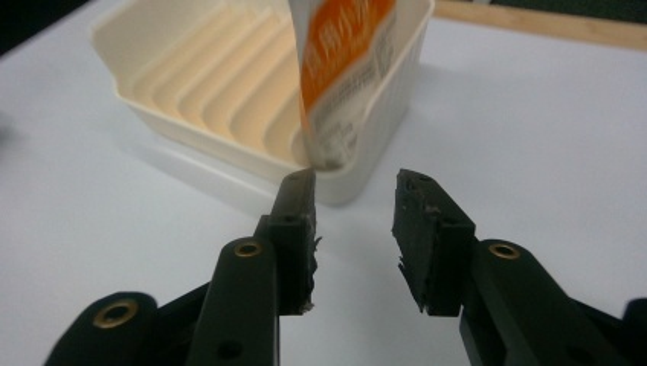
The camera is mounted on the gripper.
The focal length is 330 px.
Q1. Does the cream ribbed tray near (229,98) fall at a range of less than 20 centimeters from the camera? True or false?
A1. False

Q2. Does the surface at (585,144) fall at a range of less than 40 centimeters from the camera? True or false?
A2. True

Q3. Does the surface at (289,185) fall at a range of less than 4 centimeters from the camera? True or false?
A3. False

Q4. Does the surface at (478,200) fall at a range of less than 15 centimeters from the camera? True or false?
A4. False

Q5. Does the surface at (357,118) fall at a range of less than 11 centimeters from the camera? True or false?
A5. False

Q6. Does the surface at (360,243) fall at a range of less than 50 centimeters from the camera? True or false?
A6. True

